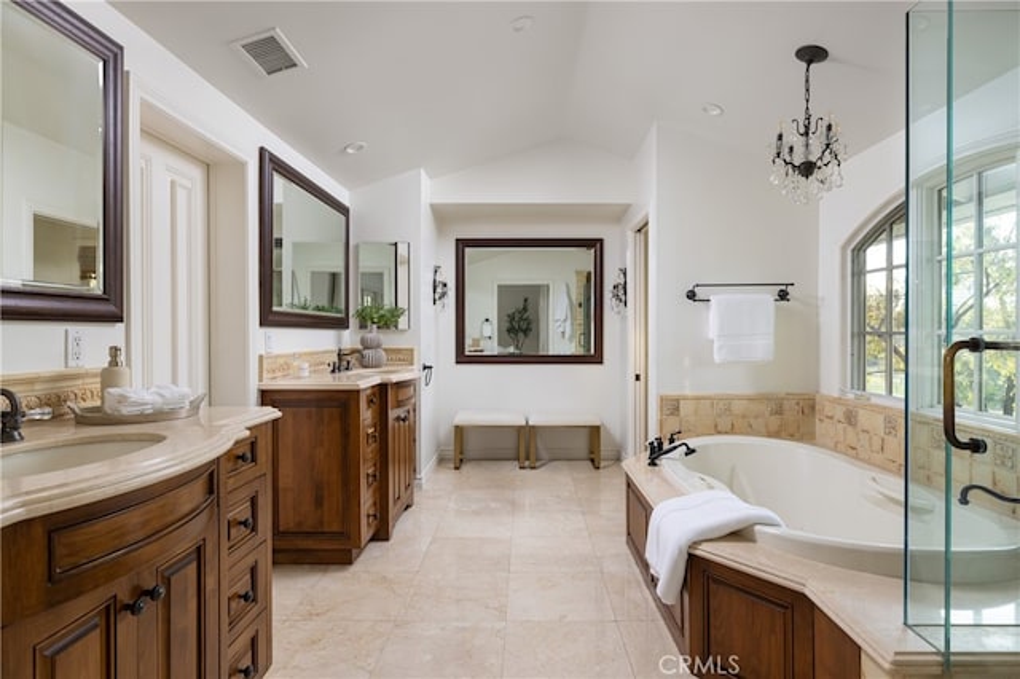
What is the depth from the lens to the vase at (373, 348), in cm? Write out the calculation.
Edges: (372, 323), (373, 368)
Physical size across the line of sight: about 31.3 cm
Size in pixels = sqrt((373 - 372)^2 + (368 - 323)^2) = 45 px
Focal length: about 540 px
Depth = focal length * physical size / size in pixels = 540 * 31.3 / 45 = 375.6 cm
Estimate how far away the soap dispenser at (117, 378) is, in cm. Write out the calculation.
Edges: (118, 345), (101, 405)
Physical size across the line of sight: about 18.2 cm
Size in pixels = sqrt((118 - 101)^2 + (405 - 345)^2) = 62 px
Depth = focal length * physical size / size in pixels = 540 * 18.2 / 62 = 158.5 cm
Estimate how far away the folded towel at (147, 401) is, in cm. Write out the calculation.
Edges: (102, 402), (192, 397)
Physical size across the line of sight: about 25.3 cm
Size in pixels = sqrt((192 - 102)^2 + (402 - 397)^2) = 90 px
Depth = focal length * physical size / size in pixels = 540 * 25.3 / 90 = 151.8 cm
